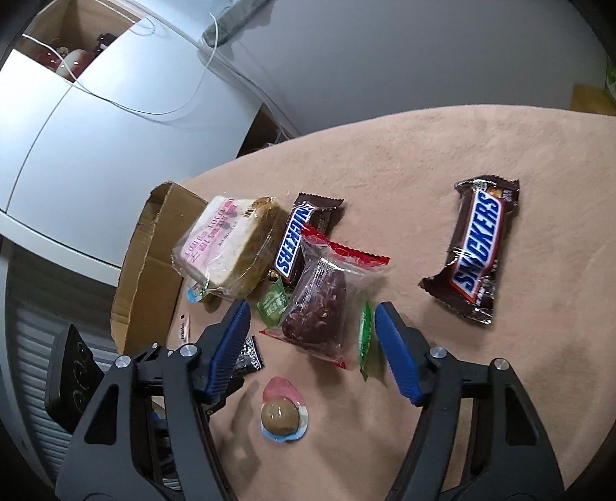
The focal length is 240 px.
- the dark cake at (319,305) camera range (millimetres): 121
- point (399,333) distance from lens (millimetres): 85
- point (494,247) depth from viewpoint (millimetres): 87
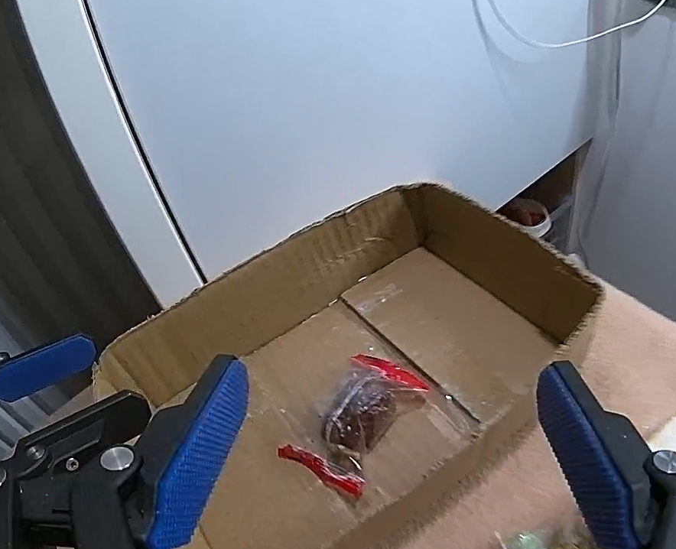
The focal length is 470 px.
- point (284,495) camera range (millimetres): 239
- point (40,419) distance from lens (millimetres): 472
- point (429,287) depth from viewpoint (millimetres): 329
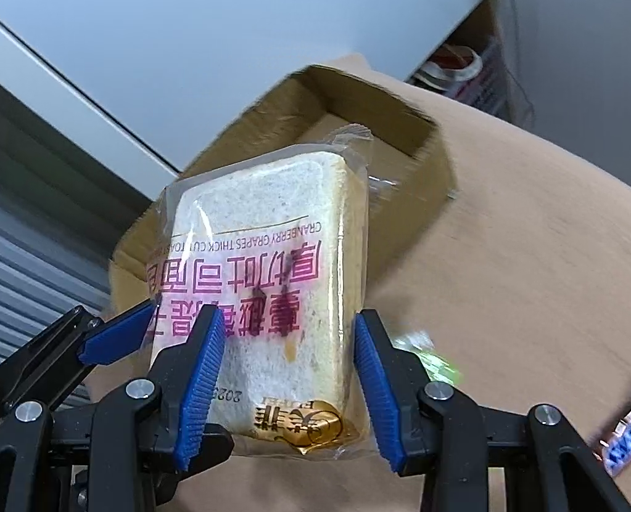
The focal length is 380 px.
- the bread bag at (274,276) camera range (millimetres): 122
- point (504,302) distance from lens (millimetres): 209
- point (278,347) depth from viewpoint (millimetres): 116
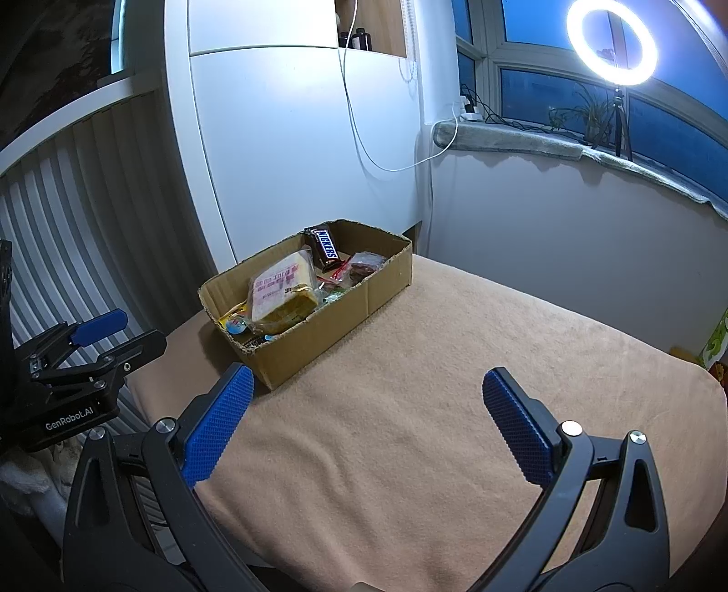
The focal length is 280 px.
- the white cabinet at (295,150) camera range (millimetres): 454
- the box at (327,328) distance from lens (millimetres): 293
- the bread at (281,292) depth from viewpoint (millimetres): 318
